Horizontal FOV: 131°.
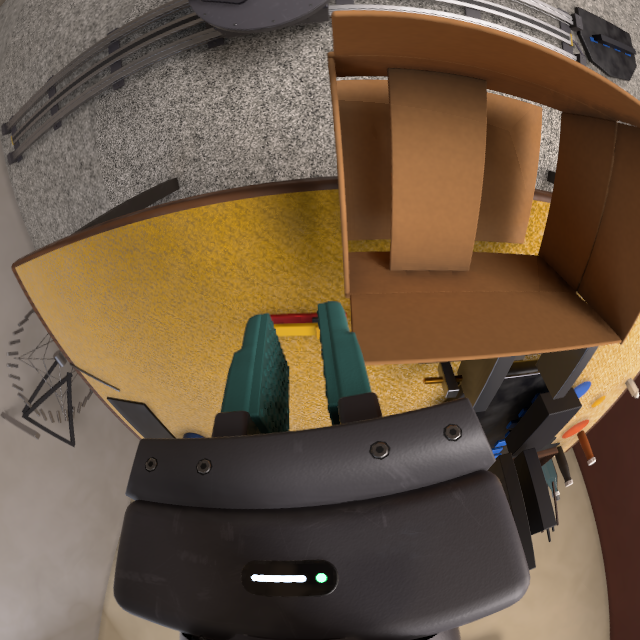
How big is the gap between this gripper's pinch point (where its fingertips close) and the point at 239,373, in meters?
0.044

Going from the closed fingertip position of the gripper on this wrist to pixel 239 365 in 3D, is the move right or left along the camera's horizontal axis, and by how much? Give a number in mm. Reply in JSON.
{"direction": "left", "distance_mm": 20}

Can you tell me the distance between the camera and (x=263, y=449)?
0.062 meters

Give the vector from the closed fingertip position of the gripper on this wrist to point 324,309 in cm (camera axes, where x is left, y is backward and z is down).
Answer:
(-1.0, 1.7, -1.3)

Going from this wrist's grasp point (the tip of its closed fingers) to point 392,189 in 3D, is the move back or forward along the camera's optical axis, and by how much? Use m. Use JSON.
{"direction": "forward", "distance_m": 0.066}

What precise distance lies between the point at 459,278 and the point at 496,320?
2.52 inches

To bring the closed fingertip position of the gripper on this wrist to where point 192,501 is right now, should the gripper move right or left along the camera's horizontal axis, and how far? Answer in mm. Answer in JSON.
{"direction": "left", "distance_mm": 22}

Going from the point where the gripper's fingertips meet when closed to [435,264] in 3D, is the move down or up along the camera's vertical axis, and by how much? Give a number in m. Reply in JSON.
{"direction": "up", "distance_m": 0.059}

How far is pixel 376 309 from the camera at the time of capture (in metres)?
0.198

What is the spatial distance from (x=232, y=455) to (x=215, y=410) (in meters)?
0.593

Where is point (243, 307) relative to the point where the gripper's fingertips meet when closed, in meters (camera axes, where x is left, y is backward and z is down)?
(0.101, -0.262, -0.027)

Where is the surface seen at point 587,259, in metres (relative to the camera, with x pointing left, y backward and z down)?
(-0.251, -0.173, -0.057)

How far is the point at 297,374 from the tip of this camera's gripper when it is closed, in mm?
360

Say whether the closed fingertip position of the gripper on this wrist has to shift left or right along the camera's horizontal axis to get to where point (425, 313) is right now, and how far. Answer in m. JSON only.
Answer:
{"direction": "right", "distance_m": 0.083}

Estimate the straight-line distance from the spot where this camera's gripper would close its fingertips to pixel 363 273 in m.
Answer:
0.132

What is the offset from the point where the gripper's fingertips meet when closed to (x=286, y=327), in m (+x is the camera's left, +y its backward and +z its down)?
(0.037, -0.250, 0.001)

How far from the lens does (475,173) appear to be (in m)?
0.178

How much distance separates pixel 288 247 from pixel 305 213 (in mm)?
49

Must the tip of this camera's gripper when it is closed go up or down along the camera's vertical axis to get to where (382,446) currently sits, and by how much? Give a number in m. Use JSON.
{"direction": "down", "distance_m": 0.019}

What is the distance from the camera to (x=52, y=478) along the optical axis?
1.040 metres
